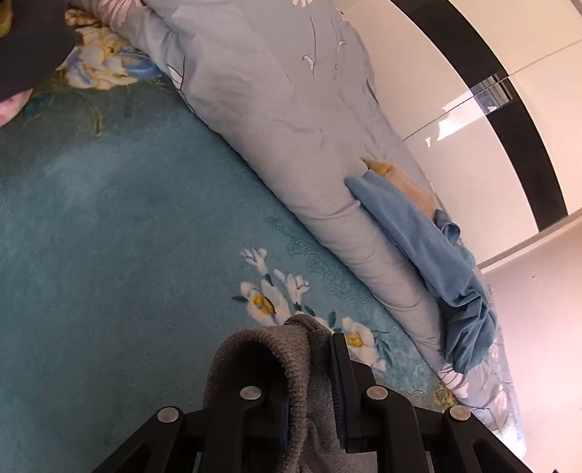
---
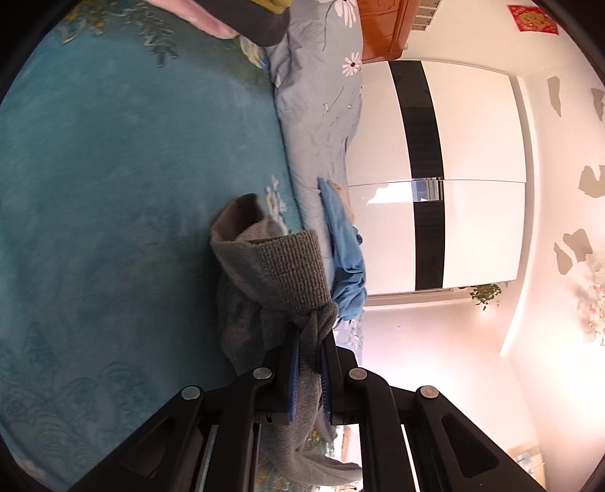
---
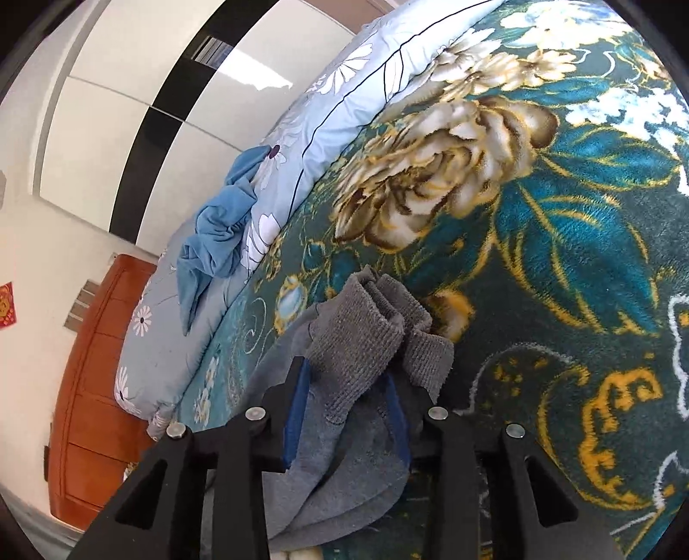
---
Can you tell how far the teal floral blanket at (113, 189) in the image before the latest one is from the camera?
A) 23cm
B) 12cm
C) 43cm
B

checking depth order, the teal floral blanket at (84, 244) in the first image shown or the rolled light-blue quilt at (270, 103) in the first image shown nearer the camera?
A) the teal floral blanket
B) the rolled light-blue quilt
A

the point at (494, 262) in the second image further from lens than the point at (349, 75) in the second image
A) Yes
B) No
A

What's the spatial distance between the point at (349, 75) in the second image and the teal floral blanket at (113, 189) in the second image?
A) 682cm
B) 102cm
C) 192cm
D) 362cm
B

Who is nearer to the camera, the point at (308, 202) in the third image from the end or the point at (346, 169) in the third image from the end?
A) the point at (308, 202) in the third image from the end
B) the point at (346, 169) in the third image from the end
A

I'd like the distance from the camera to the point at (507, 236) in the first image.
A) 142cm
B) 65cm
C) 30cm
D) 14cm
A

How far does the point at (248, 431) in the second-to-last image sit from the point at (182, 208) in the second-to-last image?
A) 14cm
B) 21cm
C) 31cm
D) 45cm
B

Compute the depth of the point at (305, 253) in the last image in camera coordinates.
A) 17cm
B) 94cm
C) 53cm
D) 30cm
D

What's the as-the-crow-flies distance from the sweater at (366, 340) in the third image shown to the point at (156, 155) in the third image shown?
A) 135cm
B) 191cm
B

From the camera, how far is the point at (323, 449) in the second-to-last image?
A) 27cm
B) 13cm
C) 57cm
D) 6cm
C

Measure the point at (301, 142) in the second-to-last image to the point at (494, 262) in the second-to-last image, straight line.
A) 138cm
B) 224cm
B

